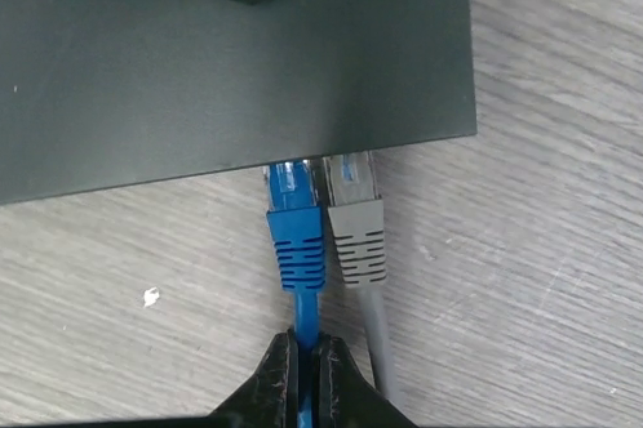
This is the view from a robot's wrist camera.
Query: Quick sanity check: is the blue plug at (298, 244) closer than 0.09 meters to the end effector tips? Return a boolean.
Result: True
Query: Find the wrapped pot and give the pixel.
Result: This image doesn't seem to have a wrapped pot in it.
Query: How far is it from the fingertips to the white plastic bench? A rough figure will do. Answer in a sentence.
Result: I don't see any white plastic bench in this image.
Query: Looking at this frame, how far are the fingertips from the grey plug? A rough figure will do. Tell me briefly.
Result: The grey plug lies roughly 0.04 meters from the fingertips.
